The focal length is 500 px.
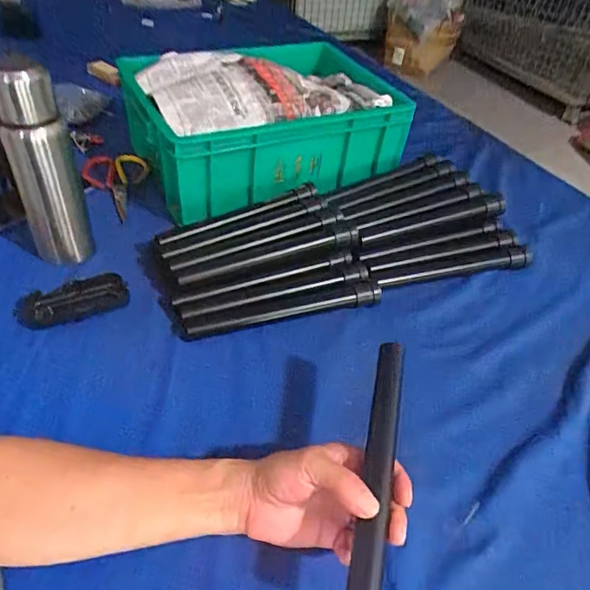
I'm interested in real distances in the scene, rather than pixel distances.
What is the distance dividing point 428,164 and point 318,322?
0.37 m

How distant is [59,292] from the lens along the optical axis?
592mm

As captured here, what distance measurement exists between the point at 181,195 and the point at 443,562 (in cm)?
52.5

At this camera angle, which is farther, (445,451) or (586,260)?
(586,260)

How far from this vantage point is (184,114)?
0.67 m

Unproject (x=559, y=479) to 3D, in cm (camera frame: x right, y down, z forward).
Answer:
(26.1, 18.3, 49.0)

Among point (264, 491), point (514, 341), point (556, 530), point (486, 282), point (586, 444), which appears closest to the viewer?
point (264, 491)

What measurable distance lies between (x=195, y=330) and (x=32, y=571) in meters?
0.28

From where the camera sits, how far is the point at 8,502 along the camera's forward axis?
1.215ft

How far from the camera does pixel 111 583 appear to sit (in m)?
0.39

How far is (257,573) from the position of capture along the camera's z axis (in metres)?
0.40

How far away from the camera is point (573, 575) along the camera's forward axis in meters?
0.42

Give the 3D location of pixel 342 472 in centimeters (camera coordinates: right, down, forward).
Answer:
(3.6, 13.4, 37.7)

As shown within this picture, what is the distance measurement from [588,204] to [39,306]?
2.799 ft

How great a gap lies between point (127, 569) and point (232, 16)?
140.5cm

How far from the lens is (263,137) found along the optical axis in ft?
2.12

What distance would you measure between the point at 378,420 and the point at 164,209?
18.70 inches

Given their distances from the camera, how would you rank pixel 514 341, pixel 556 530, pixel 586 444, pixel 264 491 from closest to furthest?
pixel 264 491 → pixel 556 530 → pixel 586 444 → pixel 514 341

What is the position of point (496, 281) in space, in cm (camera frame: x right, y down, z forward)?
(27.8, -1.9, 68.4)

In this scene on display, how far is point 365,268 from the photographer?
2.151 ft

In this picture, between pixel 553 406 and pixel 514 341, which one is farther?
pixel 514 341

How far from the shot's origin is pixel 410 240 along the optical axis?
0.70 m

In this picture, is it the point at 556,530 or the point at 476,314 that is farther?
the point at 476,314
